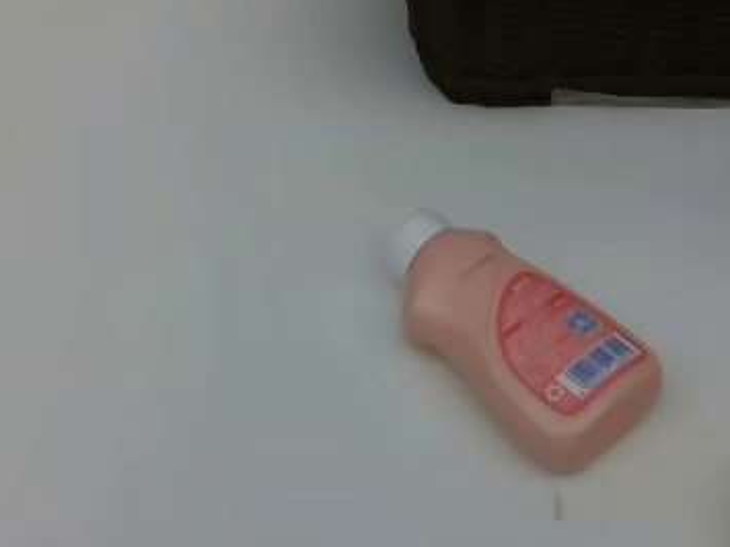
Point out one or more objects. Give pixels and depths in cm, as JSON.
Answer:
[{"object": "dark brown basket", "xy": [696, 27], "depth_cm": 49.4}]

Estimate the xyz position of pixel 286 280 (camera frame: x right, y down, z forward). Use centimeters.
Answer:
(-3.0, 0.3, 47.6)

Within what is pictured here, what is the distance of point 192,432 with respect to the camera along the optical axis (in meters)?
0.43

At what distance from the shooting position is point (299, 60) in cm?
55.5

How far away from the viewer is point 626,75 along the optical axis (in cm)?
52.0

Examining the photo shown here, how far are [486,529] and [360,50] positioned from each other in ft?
0.79

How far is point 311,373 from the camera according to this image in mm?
448

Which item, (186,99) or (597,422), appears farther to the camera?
(186,99)

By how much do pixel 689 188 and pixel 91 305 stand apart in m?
0.24

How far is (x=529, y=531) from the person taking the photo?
0.41 meters

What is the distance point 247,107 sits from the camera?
0.54 meters

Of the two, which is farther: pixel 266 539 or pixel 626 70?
pixel 626 70

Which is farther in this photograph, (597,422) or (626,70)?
(626,70)

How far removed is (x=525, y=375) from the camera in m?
0.41

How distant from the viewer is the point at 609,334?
0.42 m

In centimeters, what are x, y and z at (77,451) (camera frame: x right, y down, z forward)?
(-9.9, 6.1, 42.8)

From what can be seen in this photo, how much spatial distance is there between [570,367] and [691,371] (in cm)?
6.4

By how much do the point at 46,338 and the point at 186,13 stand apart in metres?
0.19
